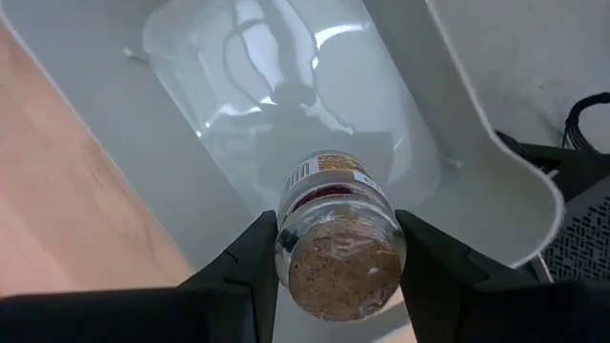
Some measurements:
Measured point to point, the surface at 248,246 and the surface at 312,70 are 127 millimeters apart.
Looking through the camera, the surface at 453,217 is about 161 millimeters away.
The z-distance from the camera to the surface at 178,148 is 161 millimeters.
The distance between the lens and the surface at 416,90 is 169 millimeters.
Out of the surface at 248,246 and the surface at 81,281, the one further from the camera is the surface at 81,281.
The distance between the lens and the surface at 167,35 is 170 millimeters.
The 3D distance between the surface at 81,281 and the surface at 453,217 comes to 232 millimeters.
